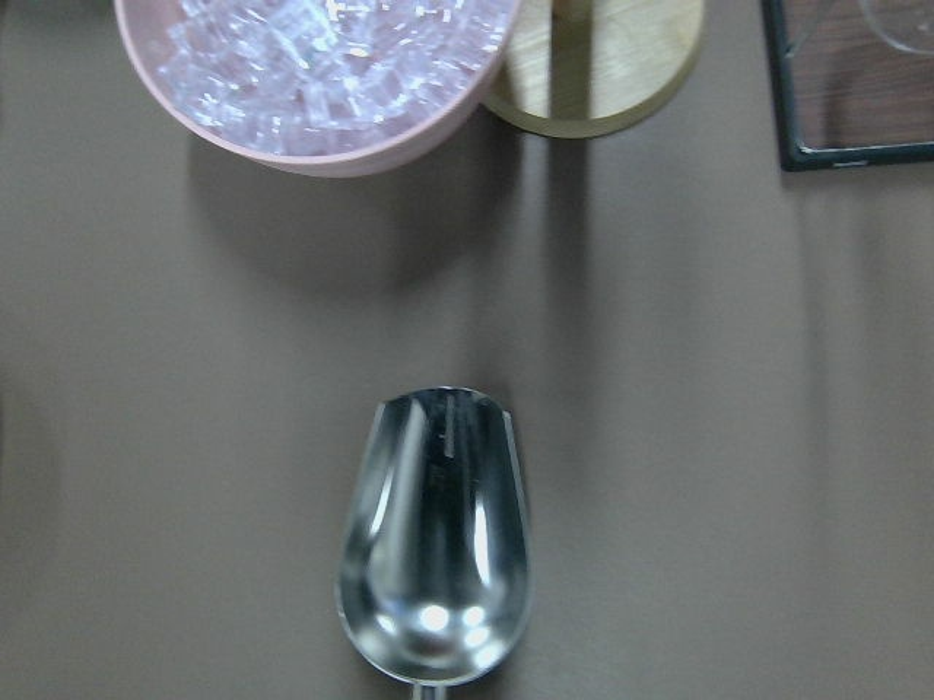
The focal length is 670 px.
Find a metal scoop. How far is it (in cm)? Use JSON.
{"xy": [432, 533], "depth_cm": 34.7}
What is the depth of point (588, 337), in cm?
37.8
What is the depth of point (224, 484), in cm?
38.9
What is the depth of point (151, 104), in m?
0.42
